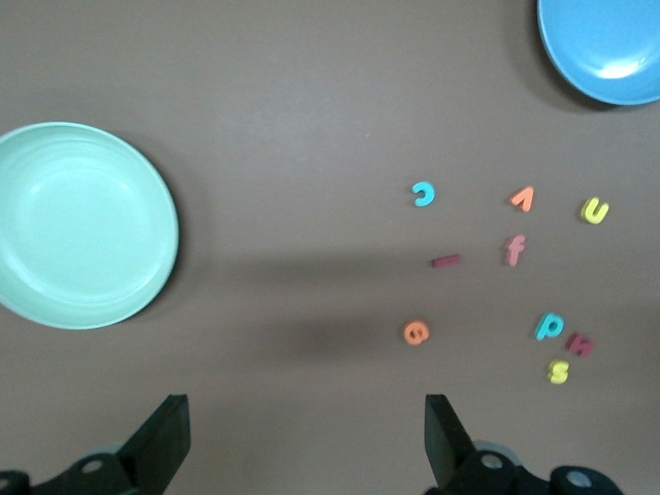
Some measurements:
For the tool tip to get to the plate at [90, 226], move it 9.2 in left, 2.6 in up and 9.4 in forward.
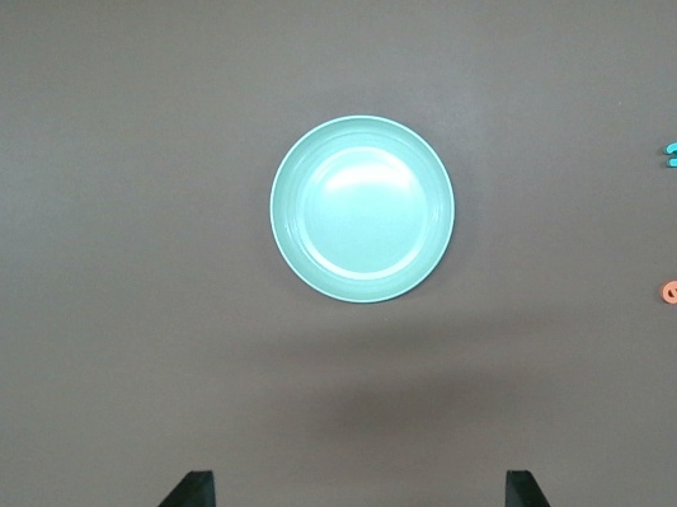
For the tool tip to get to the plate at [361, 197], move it 1.0 in left, 5.3 in up and 15.3 in forward.
